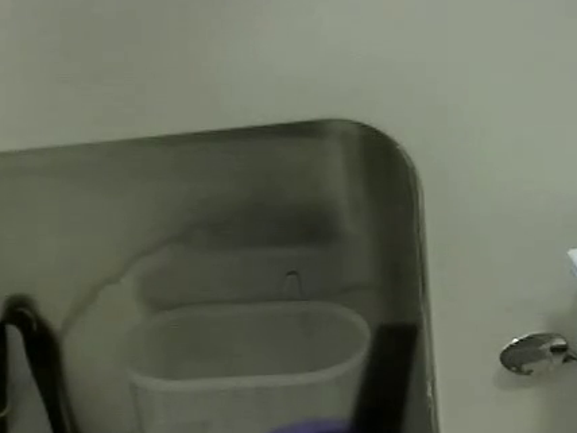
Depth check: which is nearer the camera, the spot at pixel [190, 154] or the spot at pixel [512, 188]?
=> The spot at pixel [512, 188].
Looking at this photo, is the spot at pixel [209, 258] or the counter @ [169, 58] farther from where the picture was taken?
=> The spot at pixel [209, 258].
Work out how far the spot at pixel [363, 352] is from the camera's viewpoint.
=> 691 mm.
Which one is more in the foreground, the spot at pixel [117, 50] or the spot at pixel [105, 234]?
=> The spot at pixel [117, 50].
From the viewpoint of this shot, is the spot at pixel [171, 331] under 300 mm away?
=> No.
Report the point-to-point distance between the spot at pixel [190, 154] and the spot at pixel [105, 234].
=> 85 mm.
